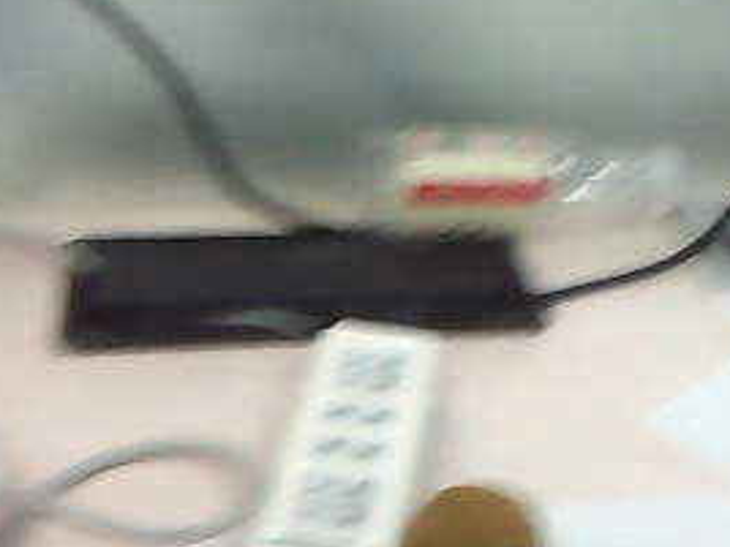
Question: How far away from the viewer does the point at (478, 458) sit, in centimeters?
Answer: approx. 59.2 cm

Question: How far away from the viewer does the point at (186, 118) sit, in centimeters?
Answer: approx. 74.6 cm

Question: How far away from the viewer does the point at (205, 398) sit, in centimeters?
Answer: approx. 61.8 cm

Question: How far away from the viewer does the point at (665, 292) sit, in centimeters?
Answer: approx. 72.3 cm

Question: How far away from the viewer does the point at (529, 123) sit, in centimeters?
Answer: approx. 78.3 cm

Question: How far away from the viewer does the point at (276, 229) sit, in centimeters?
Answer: approx. 75.6 cm

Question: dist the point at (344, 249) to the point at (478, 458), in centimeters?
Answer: approx. 17.9 cm

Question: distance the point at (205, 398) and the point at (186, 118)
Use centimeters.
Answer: approx. 20.3 cm

